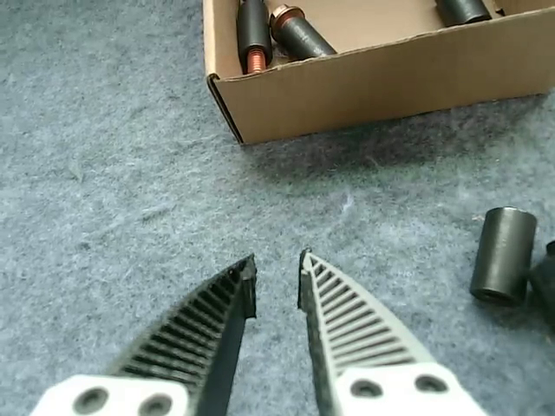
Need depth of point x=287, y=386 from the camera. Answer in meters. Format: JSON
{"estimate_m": 0.154}
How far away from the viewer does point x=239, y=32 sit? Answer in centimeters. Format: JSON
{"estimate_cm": 20.9}
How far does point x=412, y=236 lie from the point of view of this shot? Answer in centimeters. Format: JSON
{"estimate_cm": 16.7}
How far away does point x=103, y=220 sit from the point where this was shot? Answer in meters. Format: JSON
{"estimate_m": 0.201}
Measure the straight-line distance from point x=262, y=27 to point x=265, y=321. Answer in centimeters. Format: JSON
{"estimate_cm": 15.0}
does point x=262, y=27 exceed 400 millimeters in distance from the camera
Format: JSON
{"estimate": false}
